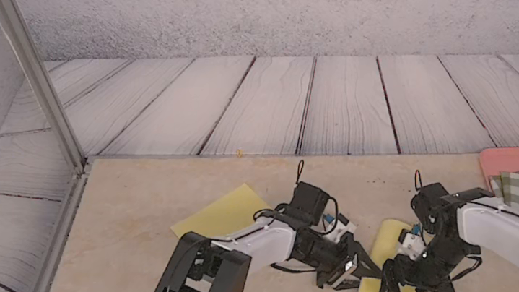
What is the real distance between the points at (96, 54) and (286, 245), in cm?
58.1
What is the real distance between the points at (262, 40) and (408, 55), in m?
0.288
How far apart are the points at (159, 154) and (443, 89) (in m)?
0.653
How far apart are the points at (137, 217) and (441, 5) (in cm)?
73.2
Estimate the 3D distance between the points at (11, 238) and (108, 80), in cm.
36.2
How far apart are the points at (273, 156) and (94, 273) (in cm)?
46.2
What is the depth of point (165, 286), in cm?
65.7
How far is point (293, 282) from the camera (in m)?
1.010
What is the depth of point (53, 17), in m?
1.014
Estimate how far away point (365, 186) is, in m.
1.193
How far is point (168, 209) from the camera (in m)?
1.148
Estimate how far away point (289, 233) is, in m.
0.818
